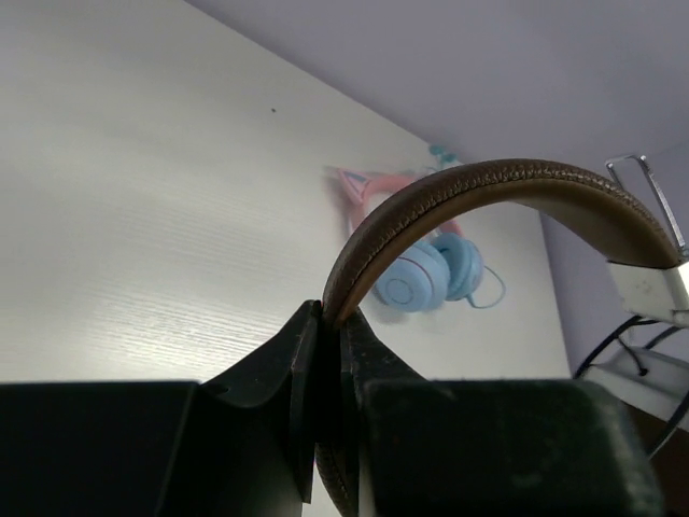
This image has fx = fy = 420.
**What's the camera's distance to pixel 17,316 (centimetres)?**
28.7

**i need the depth for pixel 581,59
Measure in centimetres.**
54.4

**What's the camera depth reading for pixel 184,259 (centimetres)?**
37.3

**Distance, pixel 581,59 to pixel 183,307 (centimetres)?**
57.1

